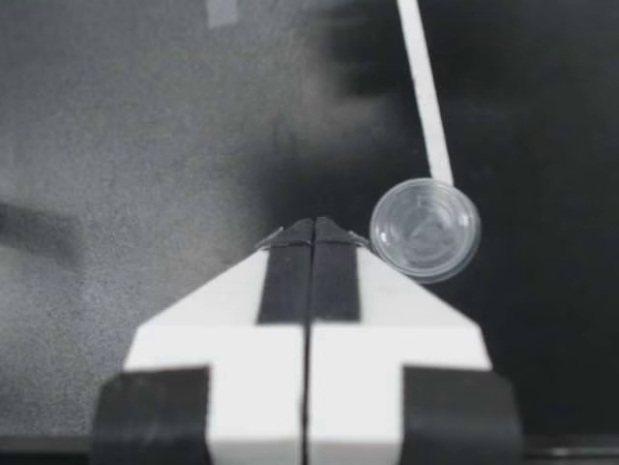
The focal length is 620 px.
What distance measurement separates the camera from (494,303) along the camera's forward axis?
0.891ft

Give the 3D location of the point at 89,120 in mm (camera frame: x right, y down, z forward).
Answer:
(-126, -70, 358)

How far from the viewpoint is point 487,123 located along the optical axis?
29.4 cm

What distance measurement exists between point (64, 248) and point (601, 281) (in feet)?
0.887

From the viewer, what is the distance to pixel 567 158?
11.05 inches

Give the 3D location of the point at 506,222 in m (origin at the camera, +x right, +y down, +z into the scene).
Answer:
(0.091, -0.009, 0.280)

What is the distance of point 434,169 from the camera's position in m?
0.294

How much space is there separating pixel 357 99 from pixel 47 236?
0.187 metres

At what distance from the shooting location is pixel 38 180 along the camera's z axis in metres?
0.356

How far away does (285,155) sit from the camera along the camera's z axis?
31.8 centimetres

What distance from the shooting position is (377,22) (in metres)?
0.326

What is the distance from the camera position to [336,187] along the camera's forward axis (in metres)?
0.305

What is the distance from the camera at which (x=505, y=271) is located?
27.4 centimetres

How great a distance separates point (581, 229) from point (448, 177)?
6.3 cm

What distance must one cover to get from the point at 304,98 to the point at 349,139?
0.118ft

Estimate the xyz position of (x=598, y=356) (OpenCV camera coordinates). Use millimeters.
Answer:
(121, 48, 255)

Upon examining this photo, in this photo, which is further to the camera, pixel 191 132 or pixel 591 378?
pixel 191 132

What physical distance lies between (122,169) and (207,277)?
0.084 metres

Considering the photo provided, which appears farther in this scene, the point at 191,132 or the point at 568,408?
the point at 191,132

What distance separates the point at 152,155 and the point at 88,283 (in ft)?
0.254
